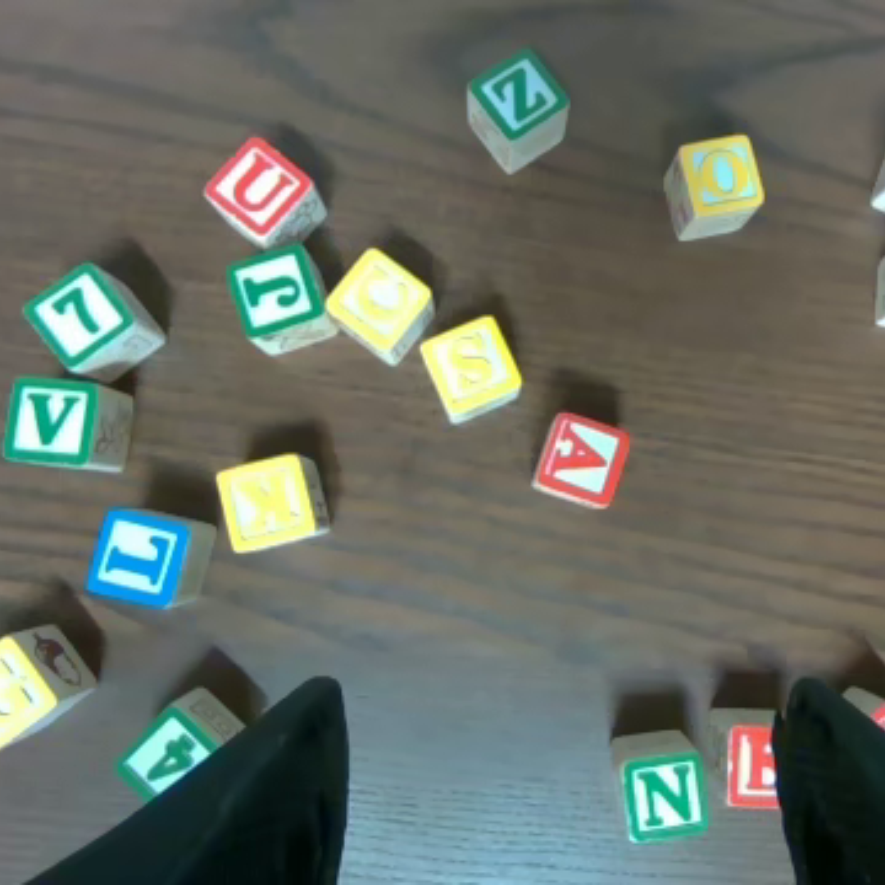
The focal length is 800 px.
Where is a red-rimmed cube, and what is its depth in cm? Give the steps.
Location: (264, 197)
Opposite edges: (236, 229), (297, 168)
Size in the image = sqrt((297 - 236)^2 + (229 - 168)^2) = 86 px
Real size ≈ 3.2 cm
Distance = focal length * real size / size in the image = 800 * 3.2 / 86 = 29.8 cm
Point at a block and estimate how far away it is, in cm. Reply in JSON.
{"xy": [18, 687], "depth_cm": 27.4}
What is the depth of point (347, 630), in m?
0.31
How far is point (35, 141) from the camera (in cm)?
32.2
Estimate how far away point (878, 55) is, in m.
0.36
